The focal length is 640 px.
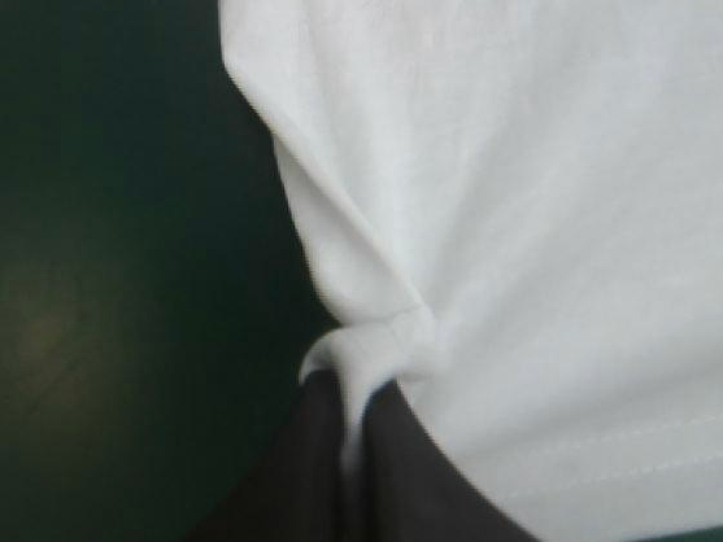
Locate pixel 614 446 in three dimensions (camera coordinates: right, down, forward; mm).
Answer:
(76, 53, 199)

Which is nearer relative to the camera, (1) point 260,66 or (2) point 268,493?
(2) point 268,493

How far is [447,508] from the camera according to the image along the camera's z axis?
74mm

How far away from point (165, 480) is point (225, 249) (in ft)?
0.249

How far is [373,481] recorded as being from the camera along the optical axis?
0.282 feet

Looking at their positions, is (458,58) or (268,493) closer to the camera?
(268,493)

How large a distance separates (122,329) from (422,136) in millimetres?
110

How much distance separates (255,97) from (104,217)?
0.060 m

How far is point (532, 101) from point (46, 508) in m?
0.197

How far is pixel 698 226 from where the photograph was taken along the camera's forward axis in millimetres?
202

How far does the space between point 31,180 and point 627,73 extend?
7.33 inches

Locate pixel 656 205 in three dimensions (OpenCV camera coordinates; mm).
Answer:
(91, -20, 202)

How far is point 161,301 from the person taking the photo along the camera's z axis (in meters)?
0.198

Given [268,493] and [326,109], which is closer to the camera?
[268,493]

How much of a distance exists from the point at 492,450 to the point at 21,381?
14.4 cm

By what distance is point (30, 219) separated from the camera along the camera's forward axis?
7.67 inches

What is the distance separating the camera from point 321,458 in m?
0.087

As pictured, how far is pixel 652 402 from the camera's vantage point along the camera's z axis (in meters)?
0.201

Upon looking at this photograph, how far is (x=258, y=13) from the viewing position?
183 millimetres

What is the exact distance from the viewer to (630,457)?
199 mm

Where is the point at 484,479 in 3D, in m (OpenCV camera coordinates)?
(0.036, 0.061, 0.193)
